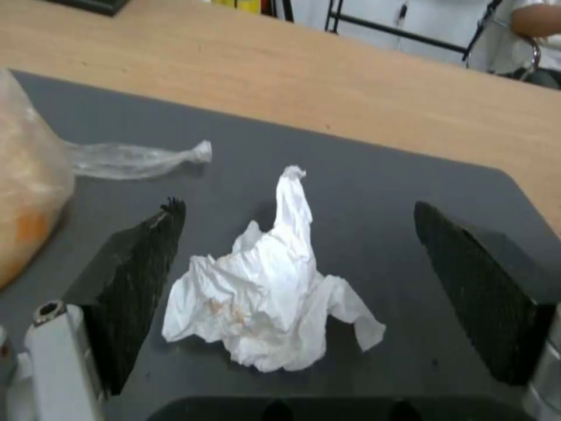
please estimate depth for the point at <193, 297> It's roughly 12.2 cm from the lens.
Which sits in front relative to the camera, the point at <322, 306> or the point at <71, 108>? The point at <322, 306>, I think.
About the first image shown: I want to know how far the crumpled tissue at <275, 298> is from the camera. I'd say 12.1 cm.
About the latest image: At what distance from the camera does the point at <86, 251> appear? Roughly 15.0 cm.
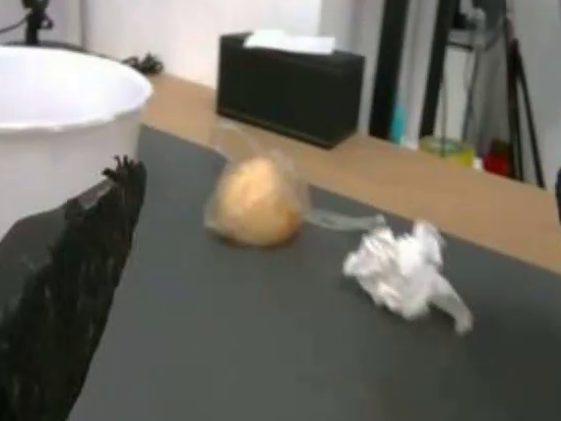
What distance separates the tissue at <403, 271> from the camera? Close to 38.5 cm.
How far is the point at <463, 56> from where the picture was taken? That's 180.6 cm.
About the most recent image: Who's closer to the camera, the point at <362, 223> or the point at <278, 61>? The point at <362, 223>, I think.
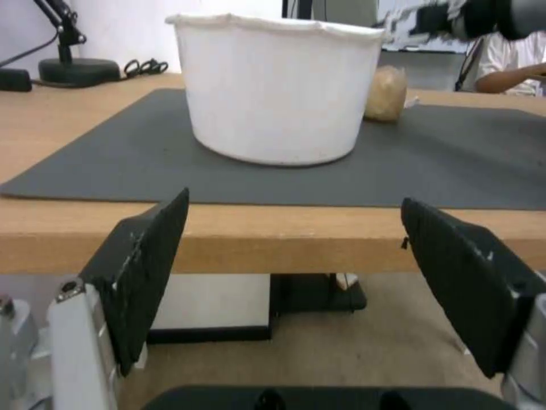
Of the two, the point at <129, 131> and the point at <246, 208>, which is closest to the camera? That's the point at <246, 208>.
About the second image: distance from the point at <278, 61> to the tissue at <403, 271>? 40.5 cm or so.
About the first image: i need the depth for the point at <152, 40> I'd say 30.9 cm.
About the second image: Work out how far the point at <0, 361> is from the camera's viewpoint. The camera is 7.5 cm from the point at <0, 361>.
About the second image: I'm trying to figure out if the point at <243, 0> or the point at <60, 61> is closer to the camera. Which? Looks like the point at <60, 61>.
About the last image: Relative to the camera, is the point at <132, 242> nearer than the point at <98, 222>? yes
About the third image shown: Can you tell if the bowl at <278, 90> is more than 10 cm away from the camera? yes
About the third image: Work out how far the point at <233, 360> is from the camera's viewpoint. That's 104.0 cm.
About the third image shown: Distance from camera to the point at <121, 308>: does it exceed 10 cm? no
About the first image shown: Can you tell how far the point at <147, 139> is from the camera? I'd estimate 21.1 cm.
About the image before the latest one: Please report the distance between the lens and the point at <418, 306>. 38.2 cm or so.
